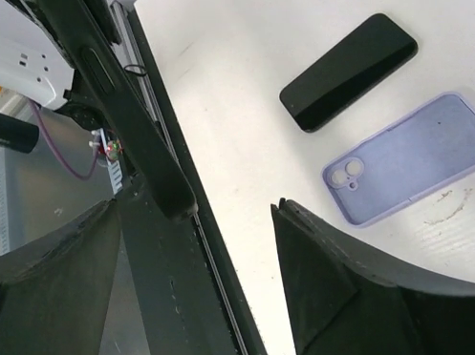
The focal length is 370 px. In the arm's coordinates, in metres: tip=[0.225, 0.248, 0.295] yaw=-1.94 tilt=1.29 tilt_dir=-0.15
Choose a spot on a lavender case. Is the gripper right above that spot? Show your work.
Lavender case: pixel (442, 141)
Going straight down, the gripper lands at: (373, 256)
Gap right in the image ≈ 0.076 m
Gap up in the image ≈ 0.099 m
Image right, in the arm's axes = (cos(yaw), sin(yaw)) = (cos(-1.94), sin(-1.94)) = (-0.361, -0.933)
Image up, in the arm's axes = (-sin(yaw), cos(yaw)) = (0.933, -0.361)
Move = gap right × image right + gap up × image up = 0.076 × (-0.361, -0.933) + 0.099 × (0.933, -0.361) = (0.065, -0.107) m
Goal = tip + move = (0.225, 0.248) + (0.065, -0.107) = (0.290, 0.141) m
Distance to move = √(0.065² + (-0.107)²) = 0.125 m
Lined up (within 0.02 m)? 0.125 ≥ 0.02, so no
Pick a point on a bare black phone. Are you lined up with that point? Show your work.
Bare black phone: pixel (377, 48)
Going straight down, the gripper lands at: (373, 256)
Gap right in the image ≈ 0.038 m
Gap up in the image ≈ 0.216 m
Image right, in the arm's axes = (cos(yaw), sin(yaw)) = (cos(-1.94), sin(-1.94)) = (-0.361, -0.933)
Image up, in the arm's axes = (-sin(yaw), cos(yaw)) = (0.933, -0.361)
Move = gap right × image right + gap up × image up = 0.038 × (-0.361, -0.933) + 0.216 × (0.933, -0.361) = (0.188, -0.113) m
Goal = tip + move = (0.225, 0.248) + (0.188, -0.113) = (0.413, 0.135) m
Distance to move = √(0.188² + (-0.113)²) = 0.219 m
Lined up (within 0.02 m)? 0.219 ≥ 0.02, so no
